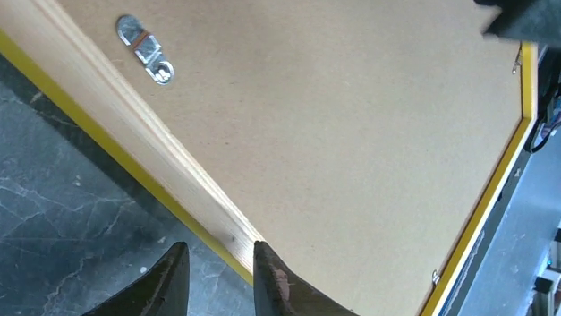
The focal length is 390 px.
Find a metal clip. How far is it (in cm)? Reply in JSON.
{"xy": [138, 38], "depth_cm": 11.8}
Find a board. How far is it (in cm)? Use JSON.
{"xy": [327, 135], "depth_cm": 19.3}
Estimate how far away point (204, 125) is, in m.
0.142
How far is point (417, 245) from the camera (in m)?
0.300
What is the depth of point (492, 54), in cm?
31.2
